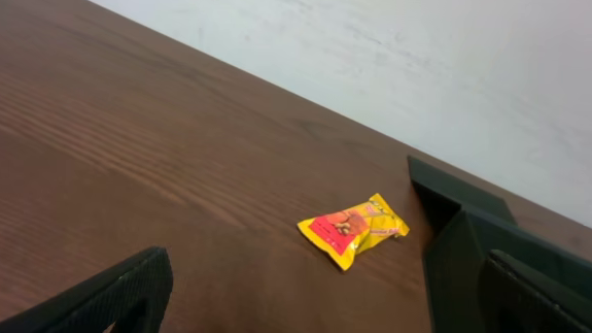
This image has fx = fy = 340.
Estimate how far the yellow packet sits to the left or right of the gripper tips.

Looks like 2.3 centimetres right.

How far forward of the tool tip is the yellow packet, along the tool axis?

It's 18.7 centimetres.

